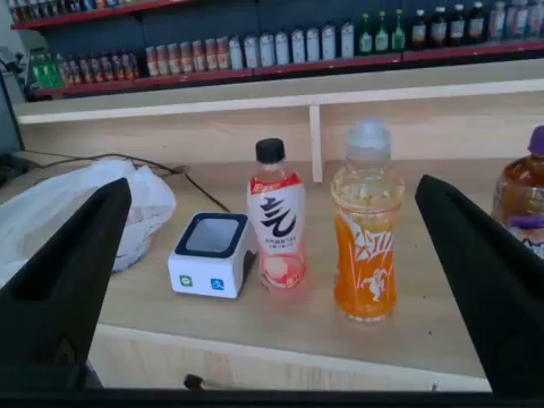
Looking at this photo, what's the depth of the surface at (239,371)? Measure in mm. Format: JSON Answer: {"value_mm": 434}
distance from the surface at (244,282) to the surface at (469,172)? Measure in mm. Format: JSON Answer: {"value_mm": 472}
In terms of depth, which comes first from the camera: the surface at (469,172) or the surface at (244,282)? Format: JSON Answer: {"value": "surface at (244,282)"}
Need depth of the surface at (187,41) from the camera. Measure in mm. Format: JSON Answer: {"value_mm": 2356}
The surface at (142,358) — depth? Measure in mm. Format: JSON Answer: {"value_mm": 470}
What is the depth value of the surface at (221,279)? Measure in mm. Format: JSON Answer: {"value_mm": 462}
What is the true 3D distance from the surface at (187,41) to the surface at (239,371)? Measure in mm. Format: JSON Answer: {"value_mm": 2345}
